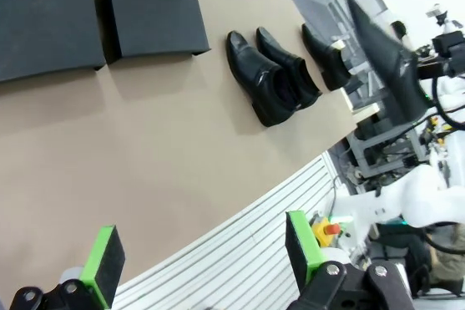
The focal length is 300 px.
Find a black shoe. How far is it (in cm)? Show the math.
Position in the image: (263, 79)
Edge pixels: (241, 86), (277, 64)
Size in the image = sqrt((277 - 241)**2 + (86 - 64)**2) = 42 px
Real size ~ 10.5 cm
Depth = focal length * real size / size in the image = 300 * 10.5 / 42 = 75.0 cm
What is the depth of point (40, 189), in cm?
42.4
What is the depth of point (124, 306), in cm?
55.8
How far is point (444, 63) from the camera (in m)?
0.424
